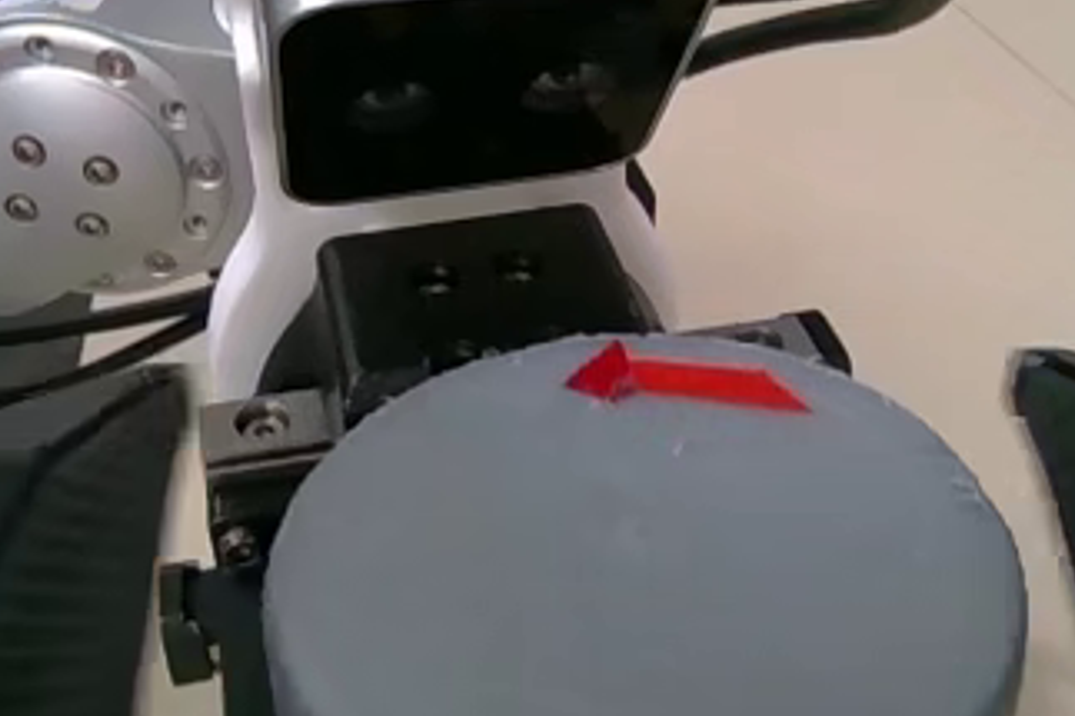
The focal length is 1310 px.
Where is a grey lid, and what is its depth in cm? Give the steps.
Position in the image: (647, 674)
Endpoints: (271, 651), (1023, 651)
Size in the image = 1023 - 271 = 752 px
Actual size ≈ 4.4 cm
Depth = focal length · actual size / size in the image = 1310 · 4.4 / 752 = 7.7 cm
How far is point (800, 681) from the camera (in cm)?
7.4
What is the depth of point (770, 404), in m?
0.093
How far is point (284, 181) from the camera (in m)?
0.141
